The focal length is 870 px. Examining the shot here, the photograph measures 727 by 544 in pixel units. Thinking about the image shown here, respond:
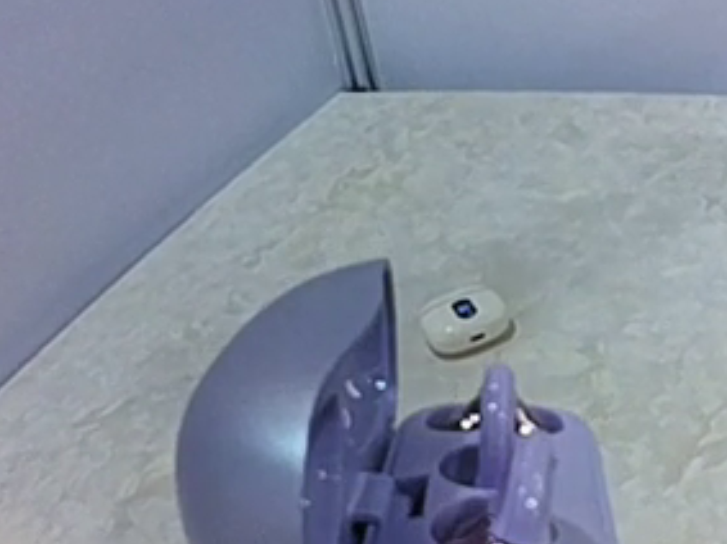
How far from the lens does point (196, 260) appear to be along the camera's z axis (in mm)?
720

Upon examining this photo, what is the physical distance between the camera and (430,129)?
2.705 feet

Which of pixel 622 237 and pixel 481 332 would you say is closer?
pixel 481 332

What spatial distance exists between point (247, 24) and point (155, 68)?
0.138 meters

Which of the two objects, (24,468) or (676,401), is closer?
(676,401)

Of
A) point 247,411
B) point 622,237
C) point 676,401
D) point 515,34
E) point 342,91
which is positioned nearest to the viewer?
point 247,411

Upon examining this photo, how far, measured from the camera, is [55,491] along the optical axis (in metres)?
0.514

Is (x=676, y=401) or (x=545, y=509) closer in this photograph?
(x=545, y=509)

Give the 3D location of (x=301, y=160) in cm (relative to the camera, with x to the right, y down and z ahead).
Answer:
(-6.0, -10.7, 83.6)

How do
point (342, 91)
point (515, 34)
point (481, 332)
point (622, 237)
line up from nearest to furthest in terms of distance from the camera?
1. point (481, 332)
2. point (622, 237)
3. point (515, 34)
4. point (342, 91)

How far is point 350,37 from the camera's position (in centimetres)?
99.7

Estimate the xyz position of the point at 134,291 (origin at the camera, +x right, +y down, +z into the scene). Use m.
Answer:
(-0.187, 0.016, 0.701)

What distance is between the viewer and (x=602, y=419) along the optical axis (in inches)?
17.77

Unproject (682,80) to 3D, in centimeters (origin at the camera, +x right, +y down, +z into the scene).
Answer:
(31.9, -19.5, 82.7)

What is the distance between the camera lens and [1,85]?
2.061 feet

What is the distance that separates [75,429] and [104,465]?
0.051 metres

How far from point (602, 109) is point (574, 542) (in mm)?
747

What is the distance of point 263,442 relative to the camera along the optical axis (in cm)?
7.3

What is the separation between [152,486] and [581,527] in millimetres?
451

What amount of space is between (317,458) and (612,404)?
0.415 m

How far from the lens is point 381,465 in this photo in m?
0.089

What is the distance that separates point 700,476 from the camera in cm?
39.9

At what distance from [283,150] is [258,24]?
13.5 cm
